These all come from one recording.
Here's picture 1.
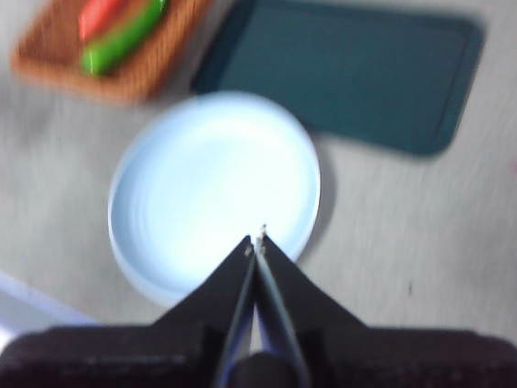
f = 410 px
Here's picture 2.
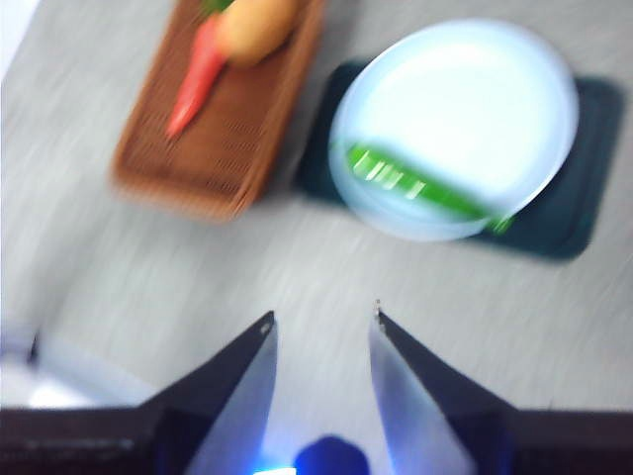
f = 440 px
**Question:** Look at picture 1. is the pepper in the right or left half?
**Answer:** left

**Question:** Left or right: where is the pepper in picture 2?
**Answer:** right

